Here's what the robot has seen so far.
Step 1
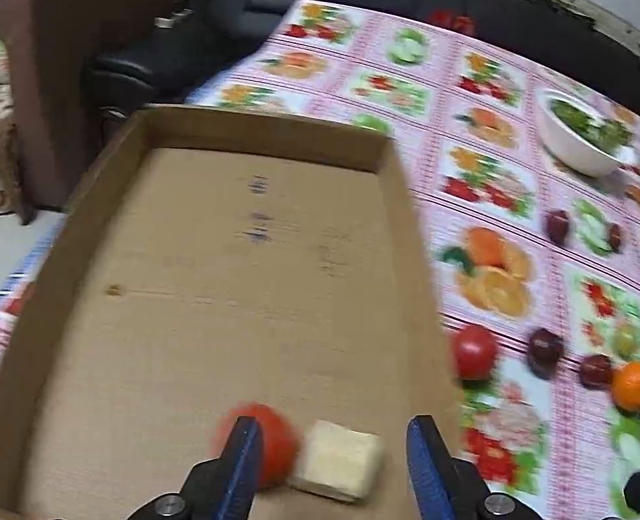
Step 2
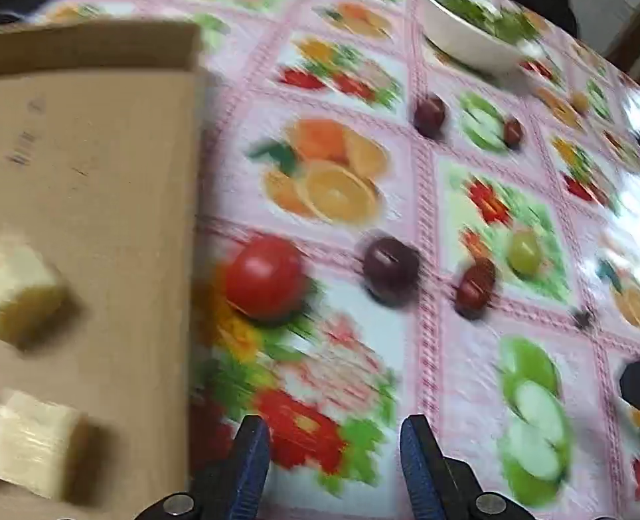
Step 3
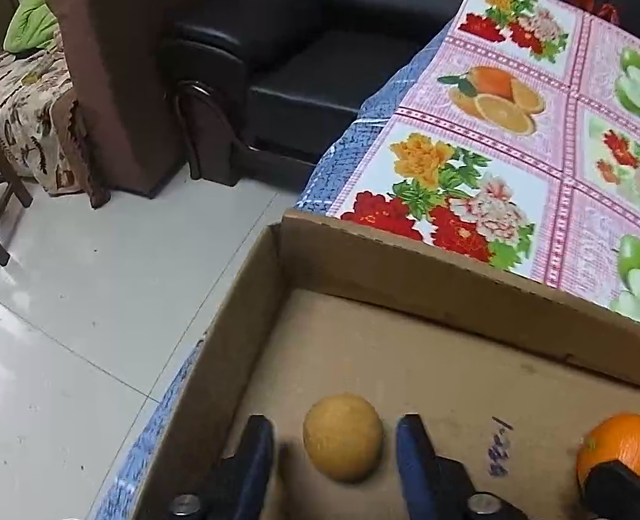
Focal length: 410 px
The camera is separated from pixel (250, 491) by 8 cm.
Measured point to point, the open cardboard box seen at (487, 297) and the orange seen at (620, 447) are 7 cm apart.
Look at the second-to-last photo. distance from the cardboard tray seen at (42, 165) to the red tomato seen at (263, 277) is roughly 13 cm
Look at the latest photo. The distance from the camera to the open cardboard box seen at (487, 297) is 13 cm.
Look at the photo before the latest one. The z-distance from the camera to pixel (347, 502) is 12 cm.
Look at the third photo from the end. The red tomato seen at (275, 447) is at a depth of 14 cm.
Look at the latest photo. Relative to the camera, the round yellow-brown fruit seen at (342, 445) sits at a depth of 11 cm.
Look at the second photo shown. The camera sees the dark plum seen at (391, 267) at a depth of 16 cm.
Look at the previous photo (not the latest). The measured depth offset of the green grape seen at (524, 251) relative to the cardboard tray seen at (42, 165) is 4 cm.
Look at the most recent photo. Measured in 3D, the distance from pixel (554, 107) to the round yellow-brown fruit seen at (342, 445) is 28 cm.
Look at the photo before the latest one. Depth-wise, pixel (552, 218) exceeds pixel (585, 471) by 11 cm.
